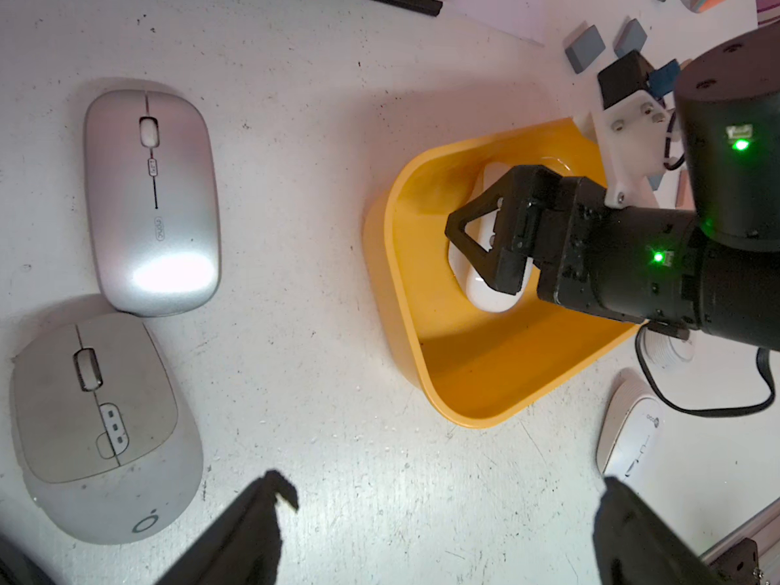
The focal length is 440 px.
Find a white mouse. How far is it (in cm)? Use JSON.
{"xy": [109, 449], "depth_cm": 19.7}
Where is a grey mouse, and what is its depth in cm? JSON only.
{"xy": [153, 206], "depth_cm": 22.2}
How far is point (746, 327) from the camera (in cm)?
18.9
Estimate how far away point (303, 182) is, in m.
0.283
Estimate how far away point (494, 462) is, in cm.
35.0
